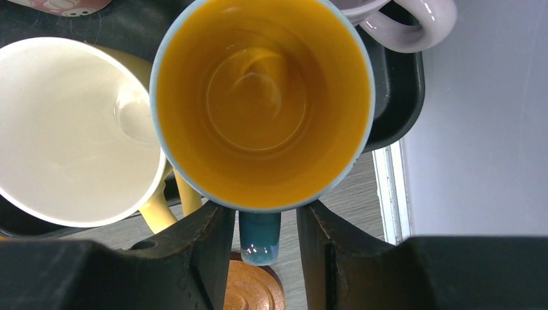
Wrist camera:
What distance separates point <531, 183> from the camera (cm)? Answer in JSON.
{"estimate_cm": 14.5}
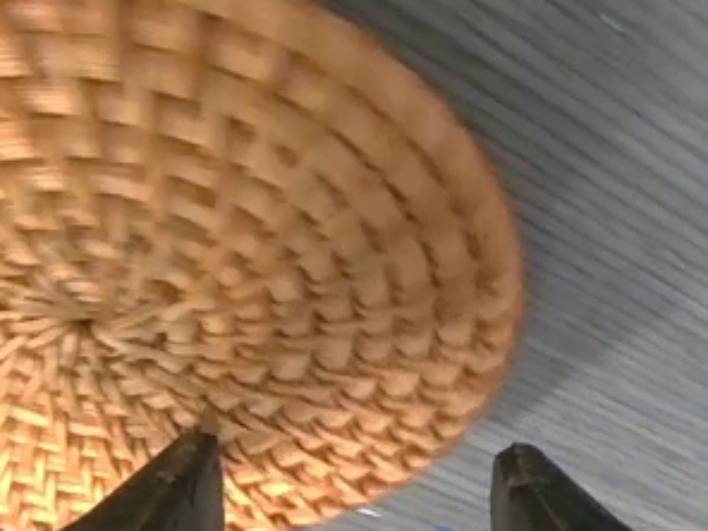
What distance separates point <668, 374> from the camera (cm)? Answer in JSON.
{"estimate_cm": 14.7}
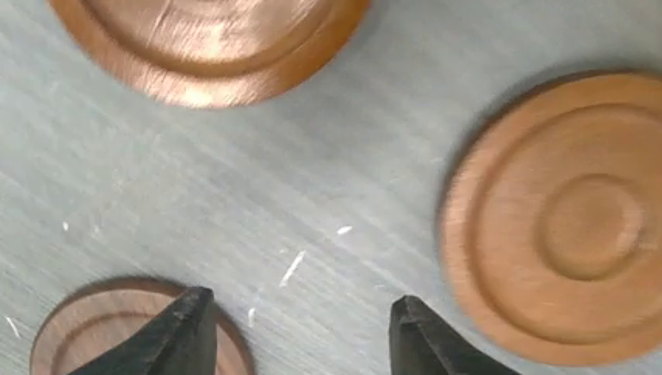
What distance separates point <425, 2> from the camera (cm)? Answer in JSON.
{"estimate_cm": 22.2}
